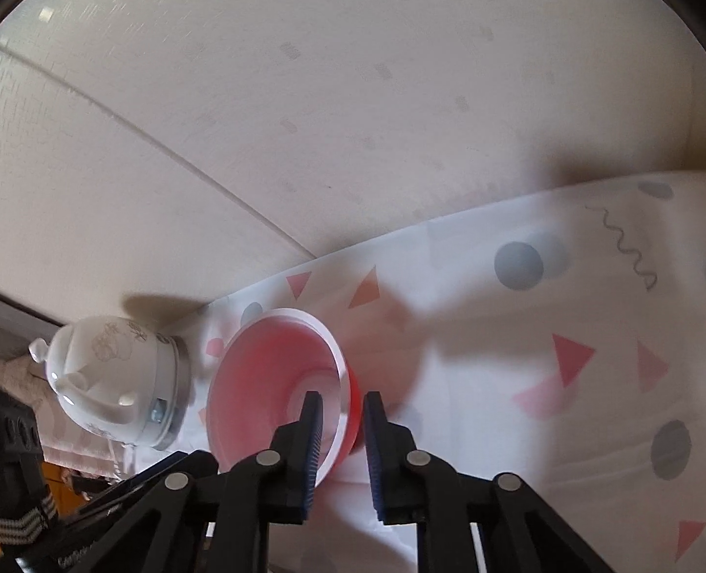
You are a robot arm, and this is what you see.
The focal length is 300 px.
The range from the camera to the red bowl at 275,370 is 20 centimetres.
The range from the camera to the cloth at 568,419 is 11 centimetres.
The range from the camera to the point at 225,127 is 15 centimetres.
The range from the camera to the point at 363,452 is 16 centimetres.
